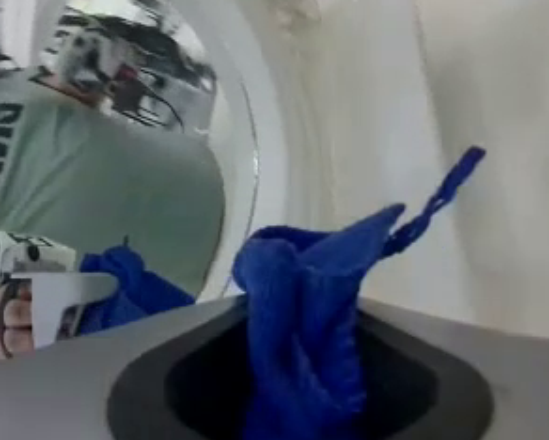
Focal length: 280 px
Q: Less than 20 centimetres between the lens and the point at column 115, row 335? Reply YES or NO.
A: YES.
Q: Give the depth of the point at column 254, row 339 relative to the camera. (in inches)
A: 3.5 inches.
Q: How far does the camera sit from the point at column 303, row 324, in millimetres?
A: 90 millimetres.
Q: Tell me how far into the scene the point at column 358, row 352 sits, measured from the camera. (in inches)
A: 3.5 inches.
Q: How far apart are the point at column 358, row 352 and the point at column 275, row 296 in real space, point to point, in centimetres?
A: 3.3 centimetres.
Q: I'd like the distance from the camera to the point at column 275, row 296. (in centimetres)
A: 8.9 centimetres.
